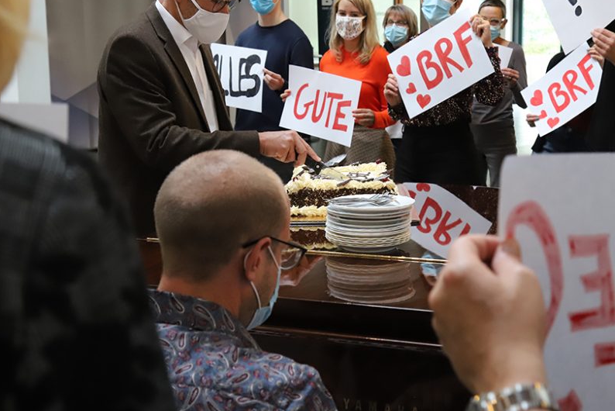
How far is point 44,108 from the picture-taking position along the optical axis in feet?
3.49

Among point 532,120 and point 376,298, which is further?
point 532,120

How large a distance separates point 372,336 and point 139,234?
1340 mm

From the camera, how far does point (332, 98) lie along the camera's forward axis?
4112mm

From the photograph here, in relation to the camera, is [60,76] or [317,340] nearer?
[317,340]

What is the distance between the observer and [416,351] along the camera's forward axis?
188cm

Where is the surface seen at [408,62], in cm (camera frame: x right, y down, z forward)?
(48, -67, 389)

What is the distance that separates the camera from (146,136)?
2.99 metres

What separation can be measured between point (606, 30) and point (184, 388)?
2.76m

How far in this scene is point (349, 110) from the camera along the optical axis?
4025 mm

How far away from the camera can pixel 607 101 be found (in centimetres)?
355

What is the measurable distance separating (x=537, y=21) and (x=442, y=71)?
15.2m

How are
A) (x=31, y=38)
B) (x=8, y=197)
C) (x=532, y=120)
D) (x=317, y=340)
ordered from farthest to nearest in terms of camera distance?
(x=532, y=120) > (x=317, y=340) > (x=31, y=38) > (x=8, y=197)

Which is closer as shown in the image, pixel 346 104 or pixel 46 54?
pixel 346 104

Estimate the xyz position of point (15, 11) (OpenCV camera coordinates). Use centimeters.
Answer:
(-22, -14, 62)

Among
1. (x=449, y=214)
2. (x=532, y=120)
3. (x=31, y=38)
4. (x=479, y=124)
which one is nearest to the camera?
(x=31, y=38)

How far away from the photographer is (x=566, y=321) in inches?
37.3

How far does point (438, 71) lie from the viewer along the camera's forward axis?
3.84 m

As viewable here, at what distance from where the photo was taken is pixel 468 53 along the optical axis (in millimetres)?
3798

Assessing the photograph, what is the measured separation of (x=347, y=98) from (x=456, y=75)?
0.55 meters

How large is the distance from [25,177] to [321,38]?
8.18m

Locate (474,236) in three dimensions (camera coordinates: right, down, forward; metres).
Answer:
(0.17, 0.03, 0.85)

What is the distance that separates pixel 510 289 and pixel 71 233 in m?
0.43
